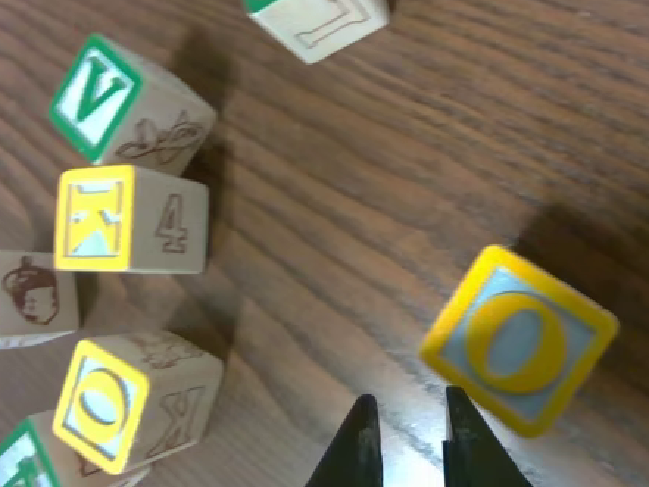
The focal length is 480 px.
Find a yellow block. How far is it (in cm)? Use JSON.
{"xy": [99, 187], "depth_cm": 13.7}
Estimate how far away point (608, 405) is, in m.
0.116
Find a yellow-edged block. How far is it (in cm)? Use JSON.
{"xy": [142, 380], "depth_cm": 12.8}
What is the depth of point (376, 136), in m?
0.142
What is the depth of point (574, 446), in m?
0.118
